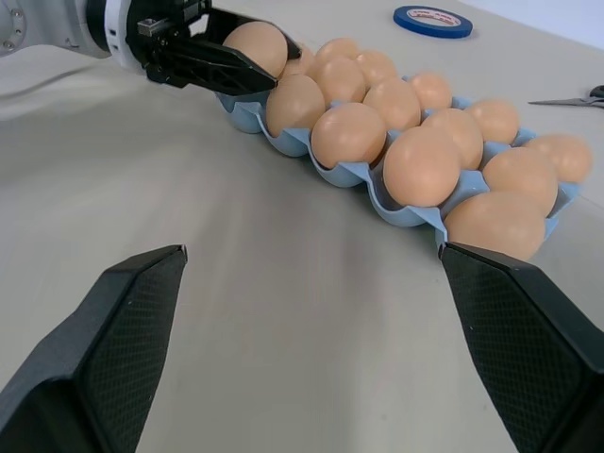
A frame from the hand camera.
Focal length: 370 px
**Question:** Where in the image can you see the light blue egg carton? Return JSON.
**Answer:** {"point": [409, 215]}

